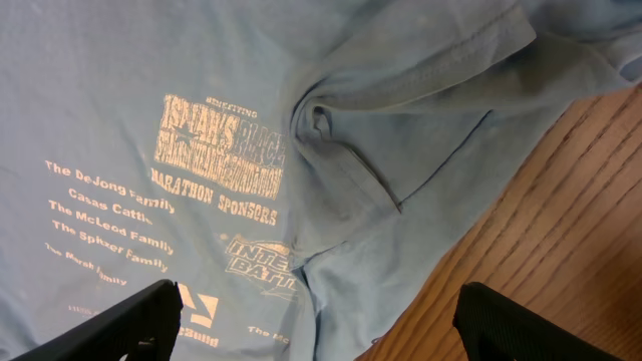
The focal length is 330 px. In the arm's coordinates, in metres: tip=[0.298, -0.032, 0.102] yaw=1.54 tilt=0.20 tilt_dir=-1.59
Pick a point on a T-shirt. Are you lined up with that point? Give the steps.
T-shirt: at (262, 149)
Spot straight below the gripper: (356, 161)
Offset right in the picture: about -0.059 m
Offset up in the picture: about 0.003 m
Picture right, in the arm's axes = (cos(yaw), sin(yaw)) = (cos(1.54), sin(1.54)) = (0.031, 1.000)
Picture up, in the arm's axes = (-sin(yaw), cos(yaw)) = (-1.000, 0.031)
Move = offset right * picture right + offset up * picture up = -0.059 * (0.031, 1.000) + 0.003 * (-1.000, 0.031) = (-0.005, -0.059) m
Goal = tip + move = (0.298, -0.032) + (-0.005, -0.059) = (0.293, -0.091) m
Distance to move = sqrt((-0.005)^2 + (-0.059)^2) = 0.059 m
Lined up (within 0.02 m)? 0.059 >= 0.02, so no
